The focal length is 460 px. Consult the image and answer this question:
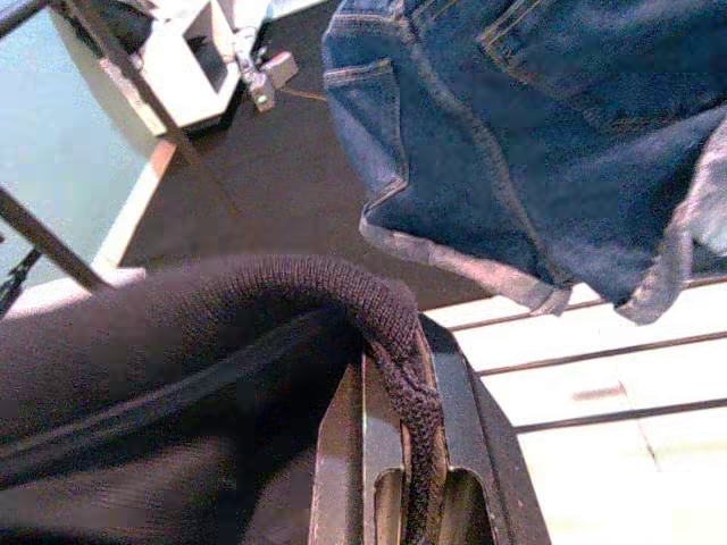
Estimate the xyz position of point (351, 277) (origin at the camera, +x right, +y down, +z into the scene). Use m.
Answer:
(-0.002, 0.002, 0.078)

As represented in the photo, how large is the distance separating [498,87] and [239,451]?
0.24 meters

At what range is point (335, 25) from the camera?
33.3cm

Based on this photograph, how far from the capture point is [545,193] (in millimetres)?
299

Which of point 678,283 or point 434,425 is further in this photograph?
point 678,283

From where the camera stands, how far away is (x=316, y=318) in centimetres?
8.8

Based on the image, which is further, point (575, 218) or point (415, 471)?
point (575, 218)

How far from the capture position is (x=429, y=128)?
0.32 m

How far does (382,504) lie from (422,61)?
10.50 inches

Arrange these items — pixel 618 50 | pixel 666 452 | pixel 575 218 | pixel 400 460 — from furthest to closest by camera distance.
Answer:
pixel 666 452 > pixel 575 218 > pixel 618 50 > pixel 400 460

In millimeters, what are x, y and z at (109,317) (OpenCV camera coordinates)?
(-48, 10, 88)

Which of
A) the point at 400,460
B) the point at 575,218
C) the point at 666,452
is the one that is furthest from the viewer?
the point at 666,452

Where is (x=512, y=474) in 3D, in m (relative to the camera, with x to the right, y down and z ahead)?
(0.021, 0.029, 0.064)

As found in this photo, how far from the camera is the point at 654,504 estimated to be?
28.51 inches

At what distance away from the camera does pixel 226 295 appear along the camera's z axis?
0.08 meters

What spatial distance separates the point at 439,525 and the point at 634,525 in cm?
85.2

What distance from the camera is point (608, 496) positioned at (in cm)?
75.0

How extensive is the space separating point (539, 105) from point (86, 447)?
0.860 feet

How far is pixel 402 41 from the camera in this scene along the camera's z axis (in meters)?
0.28

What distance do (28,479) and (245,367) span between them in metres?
0.05

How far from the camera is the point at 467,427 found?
68mm

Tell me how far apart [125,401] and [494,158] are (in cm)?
26.7
